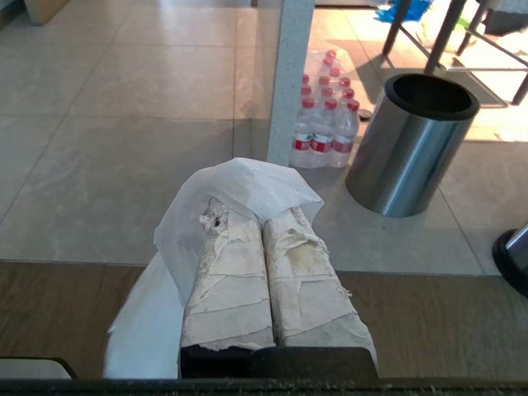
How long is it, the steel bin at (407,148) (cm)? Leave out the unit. 37.8
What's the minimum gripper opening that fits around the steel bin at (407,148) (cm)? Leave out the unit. 21.4
